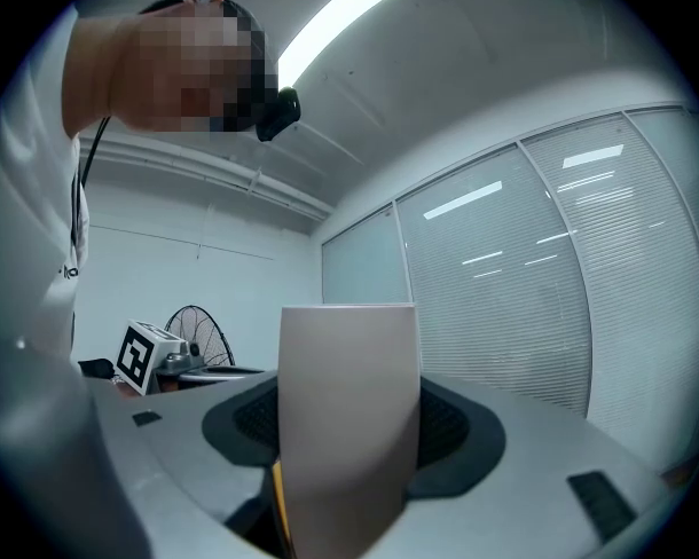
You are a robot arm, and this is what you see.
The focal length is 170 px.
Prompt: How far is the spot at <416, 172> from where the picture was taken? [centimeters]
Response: 133cm

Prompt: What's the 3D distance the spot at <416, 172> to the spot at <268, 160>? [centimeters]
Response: 195cm

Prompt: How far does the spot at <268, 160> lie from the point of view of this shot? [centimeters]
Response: 198cm

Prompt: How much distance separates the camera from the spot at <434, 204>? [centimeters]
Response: 120cm

